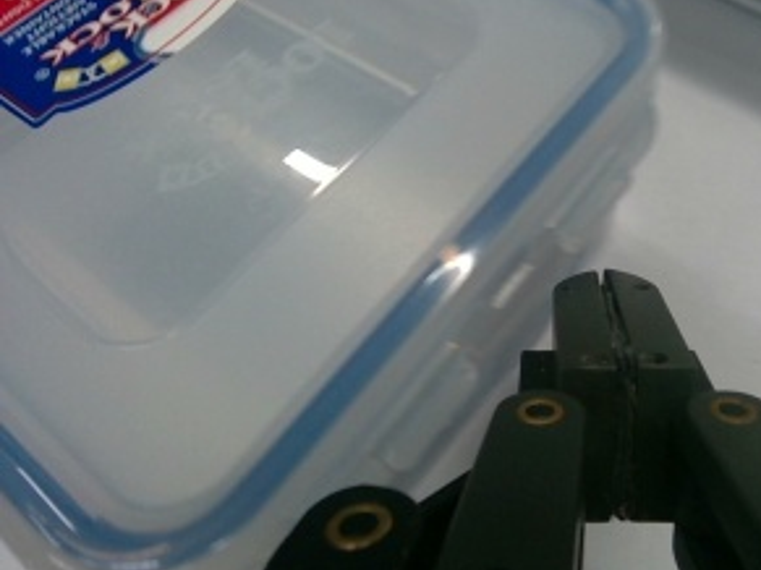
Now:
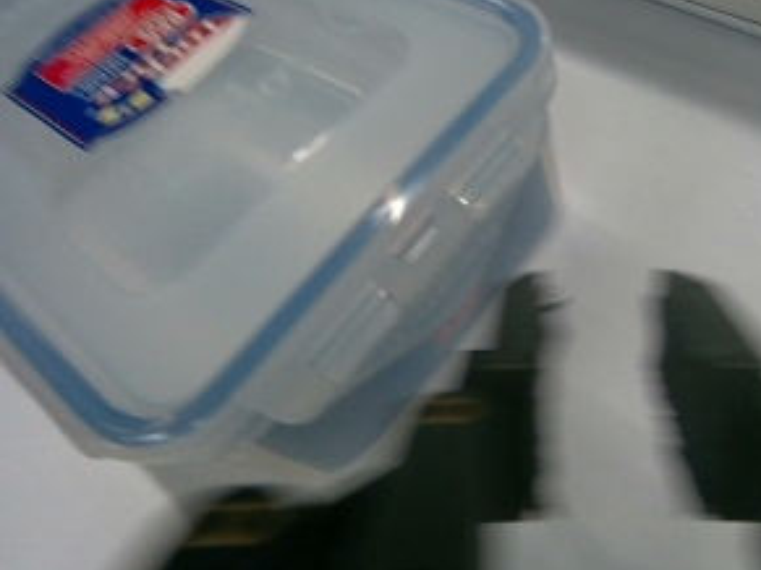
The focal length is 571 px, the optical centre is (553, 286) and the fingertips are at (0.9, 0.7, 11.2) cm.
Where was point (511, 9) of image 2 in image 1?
out of view
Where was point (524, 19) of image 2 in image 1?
[629, 4]
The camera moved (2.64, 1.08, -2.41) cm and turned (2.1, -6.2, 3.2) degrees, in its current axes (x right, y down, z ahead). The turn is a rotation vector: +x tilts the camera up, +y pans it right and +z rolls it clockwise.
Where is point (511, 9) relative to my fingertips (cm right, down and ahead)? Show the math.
Same point in image 1: out of view, so can't triangulate
Estimated depth ≈ 12.5 cm
Right of the camera = (x − centre x) × depth / focal length = (511 − 553) × 12.5 / 571 = -0.9 cm
Down from the camera = (y − centre y) × depth / focal length = (9 − 286) × 12.5 / 571 = -6.1 cm
Offset = (right, down, depth) − fingertips = (-0.9, -6.1, 12.5) − (0.9, 0.7, 11.2) = (-1.8, -6.8, 1.3) cm
If I closed now, would that point be between the fingertips? no
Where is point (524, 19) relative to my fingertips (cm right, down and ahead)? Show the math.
Same point in image 1: (629, 4)
Lens distortion: small
Without the rotation = (629, 4) rotated by (-2.1, 6.2, -3.2) degrees = (676, 19)
Disparity in x = 676 − 524 = 152 px
Pixels from centre = 676 − 553 = 123 px
Depth = (focal length × move right − pixels from centre × move ahead) / disparity = (571 × 2.64 − 123 × (-2.41)) / 152 = (1507.44 − (-296.43)) / 152 = 1803.87 / 152 = 11.9 cm
Right of the camera = (x − centre x) × depth / focal length = (524 − 553) × 11.9 / 571 = -0.6 cm
Down from the camera = (y − centre y) × depth / focal length = (19 − 286) × 11.9 / 571 = -5.6 cm
Offset = (right, down, depth) − fingertips = (-0.6, -5.6, 11.9) − (0.9, 0.7, 11.2) = (-1.5, -6.3, 0.7) cm
If I closed now, would that point be between the fingertips? no
